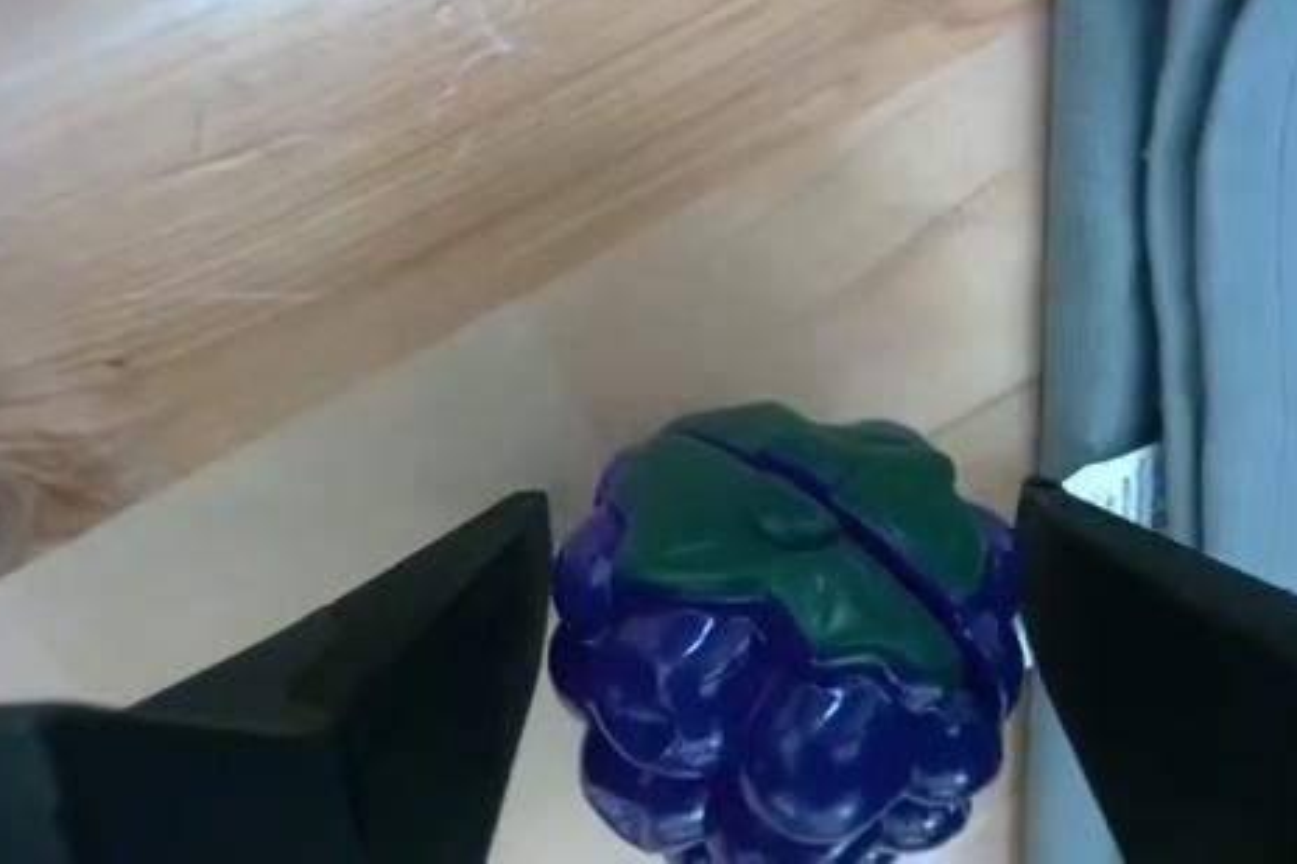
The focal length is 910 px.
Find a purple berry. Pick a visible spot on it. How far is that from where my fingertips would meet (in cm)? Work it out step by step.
Where the fingertips would meet: pixel (775, 528), depth ≈ 11.0 cm
Purple berry: pixel (624, 669), depth ≈ 8.5 cm
Forward = object depth - fingertip depth = 8.5 - 11.0 = -2.5 cm
Right of the fingertips ≈ -1.6 cm
Down from the fingertips ≈ 0.9 cm
Distance = √(forward² + right² + down²) = √((-2.5)² + (-1.6)² + 0.9²) = 3.1 cm
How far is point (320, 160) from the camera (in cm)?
9.8
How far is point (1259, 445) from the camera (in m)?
0.12
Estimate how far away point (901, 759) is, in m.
0.08
